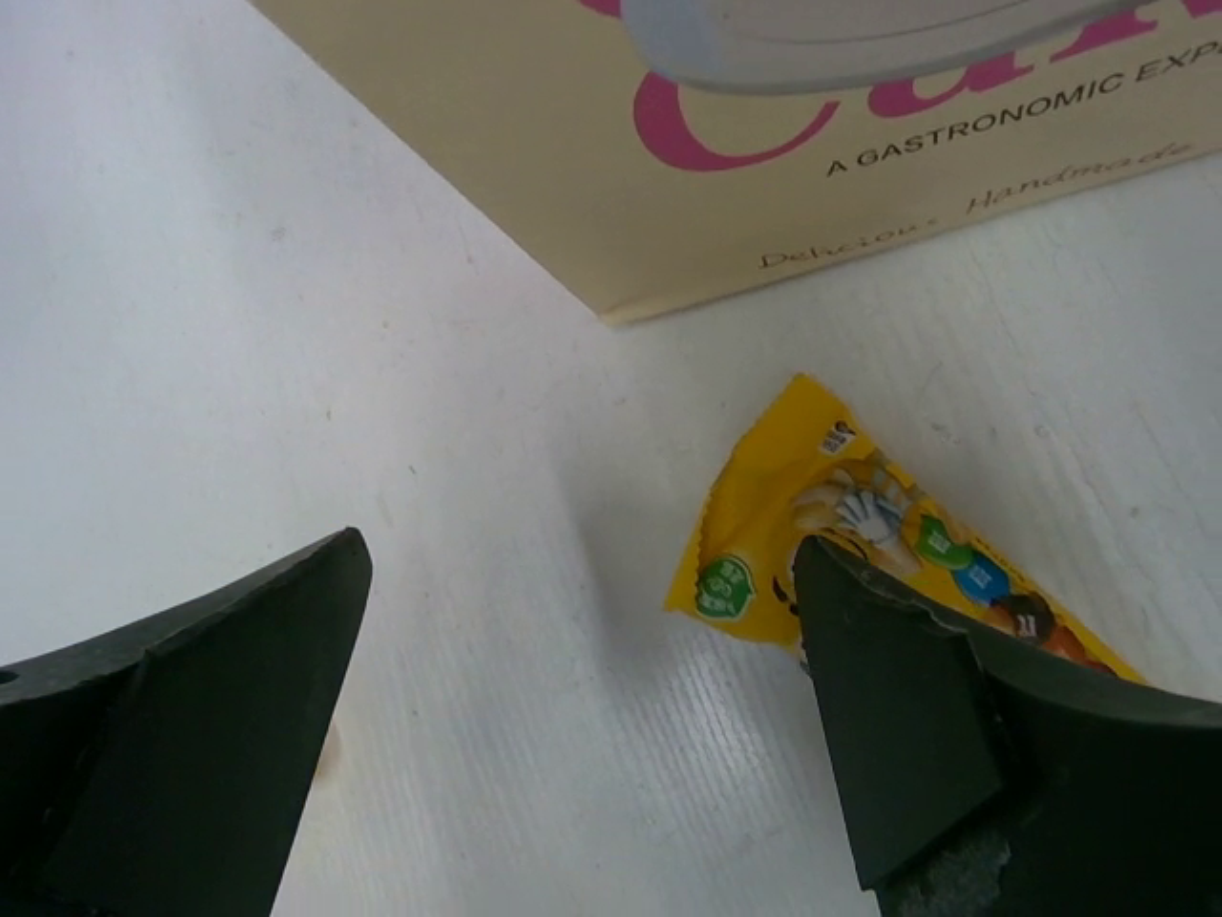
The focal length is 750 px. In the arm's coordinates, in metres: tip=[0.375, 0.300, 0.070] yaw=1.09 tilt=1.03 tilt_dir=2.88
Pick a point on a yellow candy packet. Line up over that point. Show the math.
Yellow candy packet: at (804, 476)
Going straight down, the gripper lands at: (651, 551)
Offset right in the image ≈ 0.041 m
Offset up in the image ≈ 0.017 m
Image right, in the arm's axes = (cos(yaw), sin(yaw)) = (cos(1.09), sin(1.09)) = (0.462, 0.887)
Image up, in the arm's axes = (-sin(yaw), cos(yaw)) = (-0.887, 0.462)
Move = offset right · image right + offset up · image up = 0.041 · (0.462, 0.887) + 0.017 · (-0.887, 0.462) = (0.004, 0.044) m
Target = tip + move = (0.375, 0.300) + (0.004, 0.044) = (0.379, 0.344) m
Distance to move = √(0.004² + 0.044²) = 0.044 m
Lined up before the move (within 0.02 m)? 0.044 ≥ 0.02, so no
